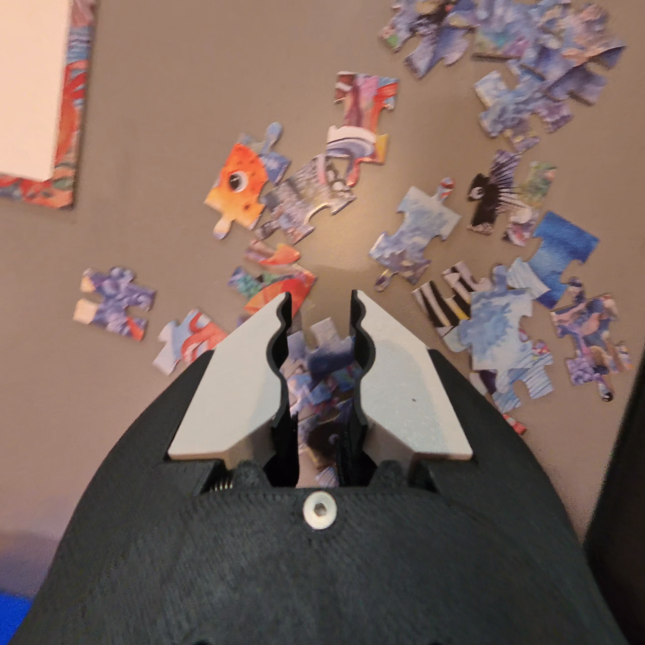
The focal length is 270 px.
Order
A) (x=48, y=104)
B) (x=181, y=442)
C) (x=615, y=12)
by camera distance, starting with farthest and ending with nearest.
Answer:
(x=48, y=104), (x=615, y=12), (x=181, y=442)

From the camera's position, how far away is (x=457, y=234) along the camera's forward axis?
161 millimetres

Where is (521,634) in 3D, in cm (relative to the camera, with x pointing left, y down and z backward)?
(-2.7, 4.2, -3.7)

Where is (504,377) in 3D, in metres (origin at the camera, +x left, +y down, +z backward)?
(-0.111, 0.033, -0.165)

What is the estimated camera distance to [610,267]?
0.513ft

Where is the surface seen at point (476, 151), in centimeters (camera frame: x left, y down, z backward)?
(-8.9, -9.8, -15.6)

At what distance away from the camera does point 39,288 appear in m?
0.178

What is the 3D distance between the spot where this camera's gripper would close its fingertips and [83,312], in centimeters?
16.0

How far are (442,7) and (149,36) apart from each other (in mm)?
169

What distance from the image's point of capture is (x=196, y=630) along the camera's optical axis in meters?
0.037

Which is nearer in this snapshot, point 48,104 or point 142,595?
point 142,595

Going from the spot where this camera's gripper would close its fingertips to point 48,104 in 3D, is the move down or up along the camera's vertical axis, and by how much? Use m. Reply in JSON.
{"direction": "up", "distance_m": 0.118}

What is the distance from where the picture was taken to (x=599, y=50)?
0.147 meters

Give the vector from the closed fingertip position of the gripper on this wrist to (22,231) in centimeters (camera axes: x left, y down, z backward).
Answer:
(19.4, -4.4, -2.3)

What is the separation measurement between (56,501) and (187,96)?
284 mm

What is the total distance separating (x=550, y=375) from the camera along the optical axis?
163mm

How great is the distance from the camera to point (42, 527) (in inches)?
7.62

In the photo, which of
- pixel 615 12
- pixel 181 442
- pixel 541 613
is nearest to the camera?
pixel 541 613

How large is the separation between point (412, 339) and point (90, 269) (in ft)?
0.664

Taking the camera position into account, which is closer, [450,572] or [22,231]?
[450,572]

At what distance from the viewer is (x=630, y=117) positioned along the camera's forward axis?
0.490 ft

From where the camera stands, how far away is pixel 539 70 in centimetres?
15.0

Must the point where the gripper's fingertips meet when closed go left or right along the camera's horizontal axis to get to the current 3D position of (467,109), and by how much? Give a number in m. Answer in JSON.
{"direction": "right", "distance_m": 0.082}

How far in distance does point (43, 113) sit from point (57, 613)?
252 millimetres

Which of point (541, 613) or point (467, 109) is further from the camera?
point (467, 109)

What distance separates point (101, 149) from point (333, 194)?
0.147 m

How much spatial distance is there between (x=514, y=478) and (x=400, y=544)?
31 millimetres
